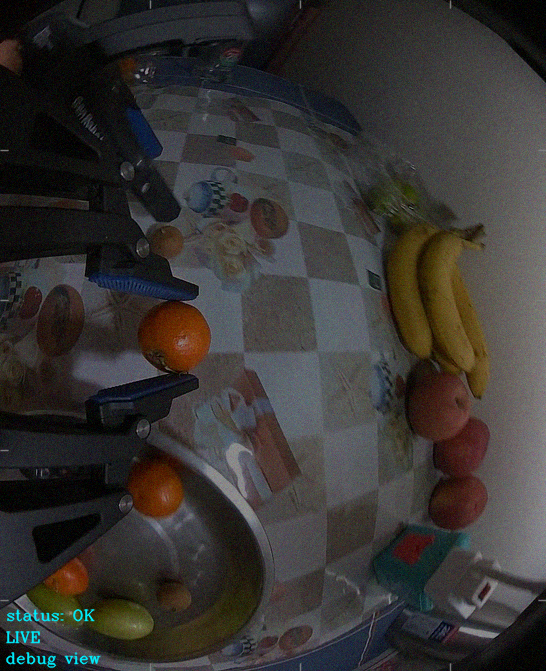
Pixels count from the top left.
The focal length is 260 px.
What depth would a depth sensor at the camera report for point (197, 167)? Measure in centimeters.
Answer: ~22.1cm
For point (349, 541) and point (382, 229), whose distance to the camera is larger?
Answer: Point (382, 229)
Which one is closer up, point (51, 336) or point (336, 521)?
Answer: Point (51, 336)
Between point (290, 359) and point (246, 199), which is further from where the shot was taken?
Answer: Point (246, 199)
